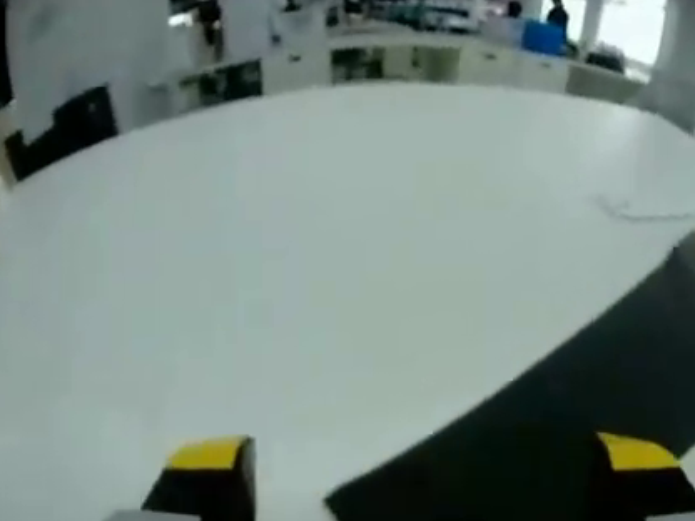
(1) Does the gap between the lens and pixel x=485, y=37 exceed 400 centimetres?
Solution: no
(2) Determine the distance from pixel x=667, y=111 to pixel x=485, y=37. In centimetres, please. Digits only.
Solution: 168.5
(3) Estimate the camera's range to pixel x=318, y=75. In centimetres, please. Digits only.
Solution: 190.3
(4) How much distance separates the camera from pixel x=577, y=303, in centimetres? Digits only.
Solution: 23.5
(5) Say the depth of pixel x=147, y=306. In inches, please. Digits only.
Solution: 11.1
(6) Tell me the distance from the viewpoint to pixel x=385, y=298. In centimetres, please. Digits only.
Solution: 26.1
